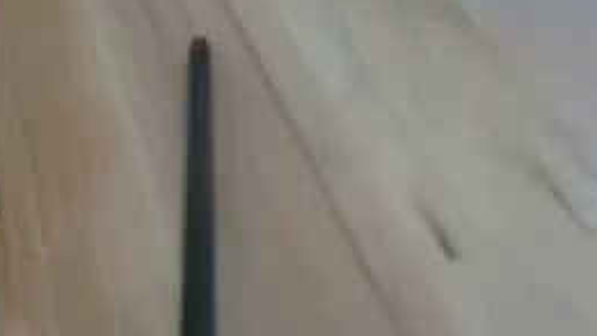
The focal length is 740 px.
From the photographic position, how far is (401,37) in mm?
196

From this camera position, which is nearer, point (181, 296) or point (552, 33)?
point (181, 296)

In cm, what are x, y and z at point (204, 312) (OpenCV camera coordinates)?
(-1.7, 2.6, 13.4)

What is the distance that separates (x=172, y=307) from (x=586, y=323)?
0.239ft

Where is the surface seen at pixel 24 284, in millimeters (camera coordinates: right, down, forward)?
(-52, 22, 135)

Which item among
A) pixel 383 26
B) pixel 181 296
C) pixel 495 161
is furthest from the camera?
pixel 383 26

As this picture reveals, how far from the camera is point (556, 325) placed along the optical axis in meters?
0.140

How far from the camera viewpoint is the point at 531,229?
0.510 feet

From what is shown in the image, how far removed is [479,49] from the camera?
0.194 meters

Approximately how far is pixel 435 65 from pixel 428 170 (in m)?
0.035

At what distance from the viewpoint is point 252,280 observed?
0.141m

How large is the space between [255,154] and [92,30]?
0.061 m

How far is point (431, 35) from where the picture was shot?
0.646 ft

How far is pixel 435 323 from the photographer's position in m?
0.138

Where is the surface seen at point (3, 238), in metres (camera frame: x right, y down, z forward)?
(-0.059, 0.014, 0.142)

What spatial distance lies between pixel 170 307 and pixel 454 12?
0.112 metres

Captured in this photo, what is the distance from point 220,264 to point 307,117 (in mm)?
45

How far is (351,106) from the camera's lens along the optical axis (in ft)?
0.579

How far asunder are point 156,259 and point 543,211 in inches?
3.01

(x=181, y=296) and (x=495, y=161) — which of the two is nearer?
(x=181, y=296)

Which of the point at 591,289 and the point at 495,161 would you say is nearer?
the point at 591,289

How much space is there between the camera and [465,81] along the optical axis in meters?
0.185

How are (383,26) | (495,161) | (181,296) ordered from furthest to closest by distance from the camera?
(383,26)
(495,161)
(181,296)
